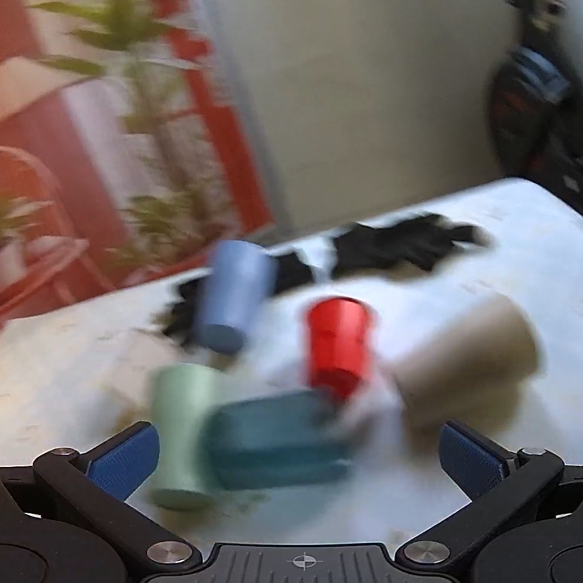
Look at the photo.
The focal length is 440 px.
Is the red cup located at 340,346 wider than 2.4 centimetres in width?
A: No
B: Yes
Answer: B
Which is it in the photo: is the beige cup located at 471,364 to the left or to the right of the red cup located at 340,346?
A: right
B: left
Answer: A
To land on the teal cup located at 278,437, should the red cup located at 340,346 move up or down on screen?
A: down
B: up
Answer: A
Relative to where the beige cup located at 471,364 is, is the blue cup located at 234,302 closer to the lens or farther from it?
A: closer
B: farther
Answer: B
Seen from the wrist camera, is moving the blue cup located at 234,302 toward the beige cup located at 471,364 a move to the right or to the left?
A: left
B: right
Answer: B
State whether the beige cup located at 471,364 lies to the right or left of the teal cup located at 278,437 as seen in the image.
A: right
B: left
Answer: A
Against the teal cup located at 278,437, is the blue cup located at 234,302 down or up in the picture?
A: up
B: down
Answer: A
